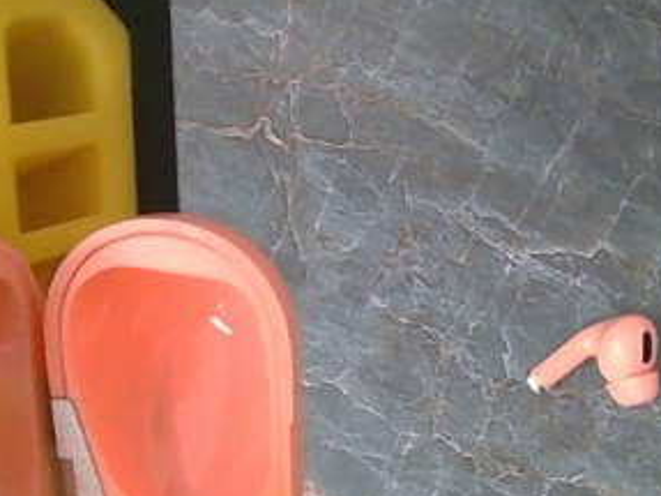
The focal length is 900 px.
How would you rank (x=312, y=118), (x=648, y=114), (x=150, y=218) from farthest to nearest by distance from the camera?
1. (x=312, y=118)
2. (x=648, y=114)
3. (x=150, y=218)

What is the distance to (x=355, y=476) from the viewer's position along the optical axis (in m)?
0.245

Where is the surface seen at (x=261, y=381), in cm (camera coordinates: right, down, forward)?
(-0.6, 1.1, 7.7)

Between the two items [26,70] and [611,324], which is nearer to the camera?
[26,70]

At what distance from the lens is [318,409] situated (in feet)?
0.827

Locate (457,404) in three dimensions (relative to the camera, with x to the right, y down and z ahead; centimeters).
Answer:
(3.4, 4.2, 24.0)

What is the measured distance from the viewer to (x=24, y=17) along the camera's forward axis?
8.4cm

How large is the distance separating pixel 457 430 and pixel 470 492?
0.016 meters

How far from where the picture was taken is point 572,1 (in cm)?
25.3

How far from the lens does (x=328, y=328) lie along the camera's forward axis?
25.6 cm

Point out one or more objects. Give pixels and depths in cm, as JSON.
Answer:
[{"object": "table", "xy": [521, 14], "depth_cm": 25.7}]

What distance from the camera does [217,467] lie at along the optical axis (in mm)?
80

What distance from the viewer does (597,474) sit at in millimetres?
226

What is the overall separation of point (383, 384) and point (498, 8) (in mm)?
111

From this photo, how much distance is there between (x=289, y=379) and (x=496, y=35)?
0.202 metres

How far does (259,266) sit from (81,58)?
3.2 centimetres

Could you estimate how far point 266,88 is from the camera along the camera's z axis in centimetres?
27.9

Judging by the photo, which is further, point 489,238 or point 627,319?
point 489,238
